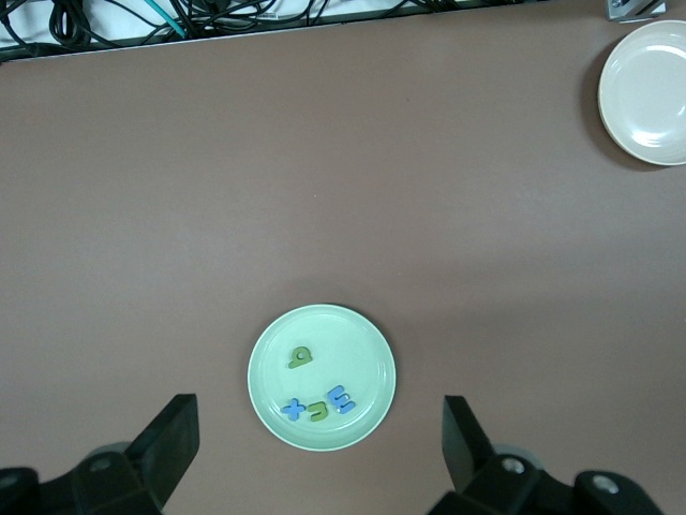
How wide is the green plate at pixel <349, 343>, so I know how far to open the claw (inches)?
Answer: 8 in
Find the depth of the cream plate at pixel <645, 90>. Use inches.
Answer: 23 in
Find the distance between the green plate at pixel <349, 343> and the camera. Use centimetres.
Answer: 58 cm
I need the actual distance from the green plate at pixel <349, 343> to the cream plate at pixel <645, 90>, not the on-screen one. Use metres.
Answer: 0.56 m
